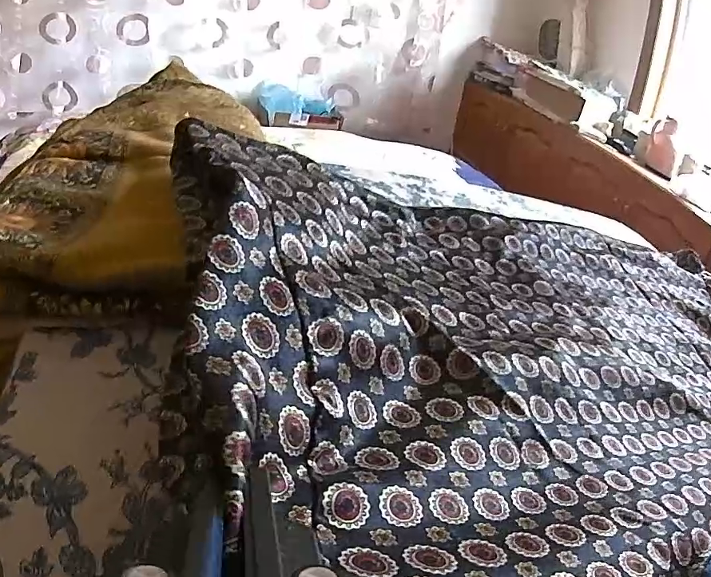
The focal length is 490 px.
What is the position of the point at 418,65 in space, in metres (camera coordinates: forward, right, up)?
(2.129, 0.336, 1.031)

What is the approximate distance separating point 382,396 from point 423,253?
144 millimetres

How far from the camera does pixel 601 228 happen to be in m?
0.524

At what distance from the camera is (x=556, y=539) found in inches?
5.89

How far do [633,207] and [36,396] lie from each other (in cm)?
176.8

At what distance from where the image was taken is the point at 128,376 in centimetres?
17.5

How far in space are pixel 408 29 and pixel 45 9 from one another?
1512 mm

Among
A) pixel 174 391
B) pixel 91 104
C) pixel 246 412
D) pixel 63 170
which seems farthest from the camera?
pixel 91 104

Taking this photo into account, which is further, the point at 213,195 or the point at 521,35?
the point at 521,35

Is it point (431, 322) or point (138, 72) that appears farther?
point (138, 72)

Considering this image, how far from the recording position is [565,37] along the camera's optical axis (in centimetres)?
193.7

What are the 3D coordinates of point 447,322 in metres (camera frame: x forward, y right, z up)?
(0.239, 0.045, -0.016)

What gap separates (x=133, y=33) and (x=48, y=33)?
34.4 cm

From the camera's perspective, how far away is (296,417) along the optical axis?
156mm

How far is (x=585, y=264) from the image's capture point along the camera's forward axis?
38.9cm

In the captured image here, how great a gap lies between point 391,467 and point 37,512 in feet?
0.384

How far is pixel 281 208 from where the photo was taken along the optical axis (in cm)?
22.5

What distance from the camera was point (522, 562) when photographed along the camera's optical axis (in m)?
0.137

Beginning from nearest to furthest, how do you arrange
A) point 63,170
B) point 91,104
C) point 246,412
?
point 246,412, point 63,170, point 91,104

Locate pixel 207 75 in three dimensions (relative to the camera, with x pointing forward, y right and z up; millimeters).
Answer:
(1847, -556, 900)

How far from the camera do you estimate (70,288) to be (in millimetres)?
180

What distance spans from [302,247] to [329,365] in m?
0.061

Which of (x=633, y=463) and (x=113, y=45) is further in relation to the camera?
(x=113, y=45)
